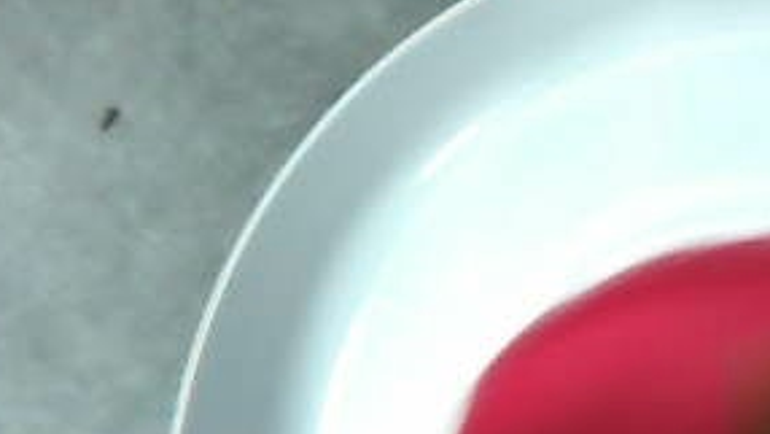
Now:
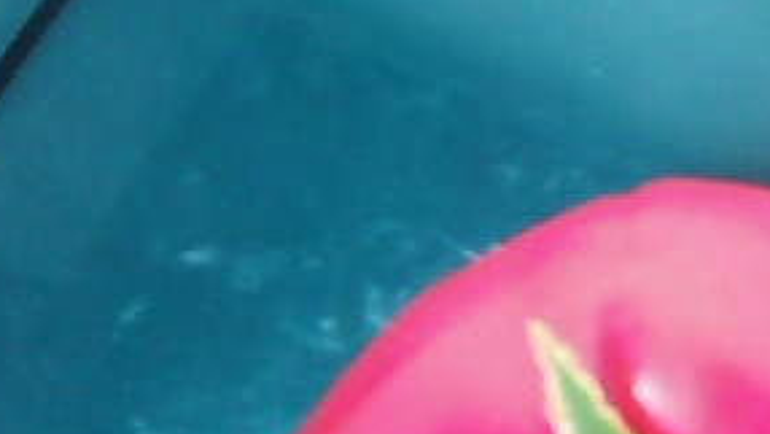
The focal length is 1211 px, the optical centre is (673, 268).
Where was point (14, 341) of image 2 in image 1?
out of view
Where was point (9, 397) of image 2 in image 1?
out of view
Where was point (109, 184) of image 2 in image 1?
out of view
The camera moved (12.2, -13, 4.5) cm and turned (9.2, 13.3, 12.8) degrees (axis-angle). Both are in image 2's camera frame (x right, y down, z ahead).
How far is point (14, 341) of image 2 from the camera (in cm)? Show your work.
Match in image 1: out of view, so can't triangulate
Depth by eye ≈ 16.2 cm
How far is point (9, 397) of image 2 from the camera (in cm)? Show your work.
Match in image 1: out of view, so can't triangulate
Depth by eye ≈ 16.0 cm
